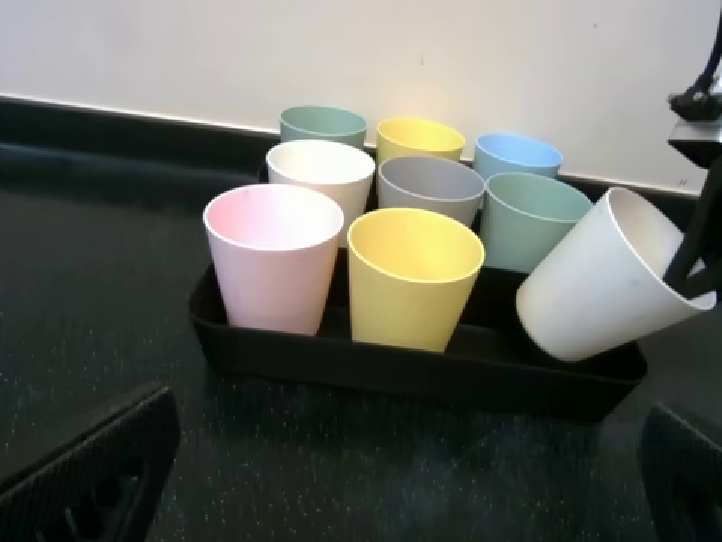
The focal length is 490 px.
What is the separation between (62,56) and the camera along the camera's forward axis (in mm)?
503

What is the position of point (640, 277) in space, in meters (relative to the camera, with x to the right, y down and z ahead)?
(0.136, 0.003, 0.229)

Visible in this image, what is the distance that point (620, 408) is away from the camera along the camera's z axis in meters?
0.306

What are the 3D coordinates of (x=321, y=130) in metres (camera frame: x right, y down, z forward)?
(-0.038, -0.134, 0.468)

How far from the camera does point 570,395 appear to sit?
0.276 metres

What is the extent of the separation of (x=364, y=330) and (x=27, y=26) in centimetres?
47.3

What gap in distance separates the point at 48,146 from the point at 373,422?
0.481 meters

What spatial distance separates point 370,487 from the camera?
244 millimetres

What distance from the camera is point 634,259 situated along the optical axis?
228mm

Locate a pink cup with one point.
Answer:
[274,256]

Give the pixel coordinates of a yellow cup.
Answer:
(414, 277)

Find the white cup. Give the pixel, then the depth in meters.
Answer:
(609,277), 0.241 meters

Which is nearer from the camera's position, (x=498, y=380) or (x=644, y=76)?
(x=498, y=380)

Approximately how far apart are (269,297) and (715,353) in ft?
1.135

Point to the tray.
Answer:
(409, 368)

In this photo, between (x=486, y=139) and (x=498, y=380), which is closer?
(x=498, y=380)

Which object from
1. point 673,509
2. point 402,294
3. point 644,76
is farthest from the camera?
point 644,76

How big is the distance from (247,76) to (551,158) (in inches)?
12.17

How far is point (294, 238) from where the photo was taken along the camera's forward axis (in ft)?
1.047

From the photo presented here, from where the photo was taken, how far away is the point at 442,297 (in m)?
0.261

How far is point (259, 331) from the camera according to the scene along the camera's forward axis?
26.8 centimetres
